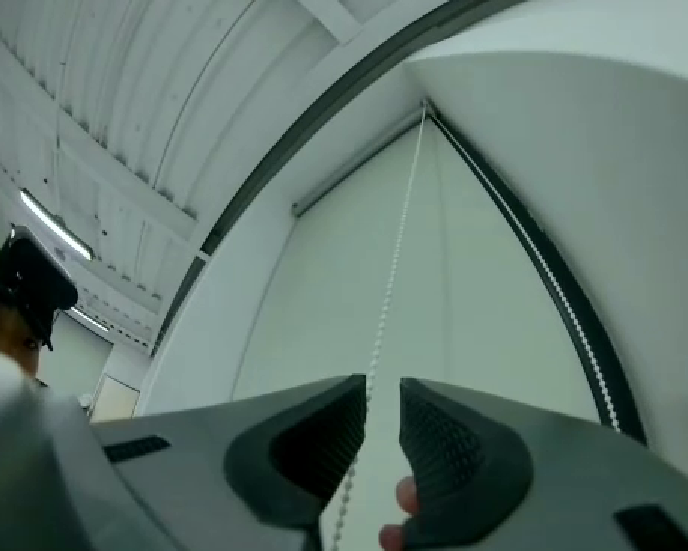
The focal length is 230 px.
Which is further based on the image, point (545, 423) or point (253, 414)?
point (253, 414)

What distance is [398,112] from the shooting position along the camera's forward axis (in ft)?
2.474

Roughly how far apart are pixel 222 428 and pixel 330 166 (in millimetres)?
1080

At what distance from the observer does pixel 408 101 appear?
2.343ft

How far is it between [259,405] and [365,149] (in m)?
0.980

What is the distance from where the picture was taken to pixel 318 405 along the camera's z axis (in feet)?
0.260

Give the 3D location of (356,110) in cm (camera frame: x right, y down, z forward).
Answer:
(2.9, -66.8, 79.5)

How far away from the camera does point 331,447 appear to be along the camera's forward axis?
83 mm

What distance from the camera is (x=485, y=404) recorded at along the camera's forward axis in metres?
0.063

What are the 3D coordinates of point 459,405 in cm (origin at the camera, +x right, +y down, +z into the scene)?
(3.7, 4.5, 6.5)

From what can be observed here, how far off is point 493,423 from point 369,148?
975mm

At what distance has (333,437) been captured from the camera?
0.278 feet

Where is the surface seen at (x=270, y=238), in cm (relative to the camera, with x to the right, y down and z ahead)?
(-30.3, -14.7, 91.7)

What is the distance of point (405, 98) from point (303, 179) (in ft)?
1.939

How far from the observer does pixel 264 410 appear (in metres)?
0.072

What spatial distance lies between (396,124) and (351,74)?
33.2 centimetres

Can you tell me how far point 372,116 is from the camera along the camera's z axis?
2.605 feet

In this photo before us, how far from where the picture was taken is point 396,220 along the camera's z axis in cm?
51.6
